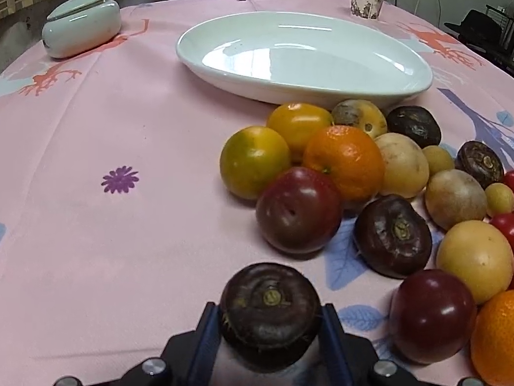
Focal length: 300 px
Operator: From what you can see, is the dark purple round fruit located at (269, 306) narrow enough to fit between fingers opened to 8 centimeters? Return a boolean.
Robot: true
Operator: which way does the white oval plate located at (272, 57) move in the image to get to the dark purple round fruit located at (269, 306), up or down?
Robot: down
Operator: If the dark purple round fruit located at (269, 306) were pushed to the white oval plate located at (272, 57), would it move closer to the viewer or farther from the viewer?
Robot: farther
